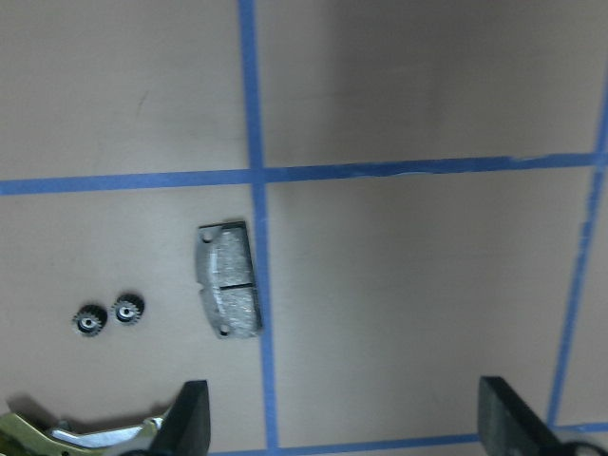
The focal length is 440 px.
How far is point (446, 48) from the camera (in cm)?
28.0
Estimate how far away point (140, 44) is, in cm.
26.9
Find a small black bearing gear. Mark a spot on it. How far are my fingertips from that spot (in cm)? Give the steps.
Where the fingertips would meet: pixel (340, 387), depth: about 16.0 cm
Small black bearing gear: pixel (89, 320), depth: about 32.0 cm
Forward = object depth - fingertip depth = 32.0 - 16.0 = 16.0 cm
Right of the fingertips: about -17.0 cm
Down from the fingertips: about 0.9 cm
Distance = sqrt(forward^2 + right^2 + down^2) = sqrt(16.0^2 + (-17.0)^2 + 0.9^2) = 23.4 cm
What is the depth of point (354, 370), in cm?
35.4
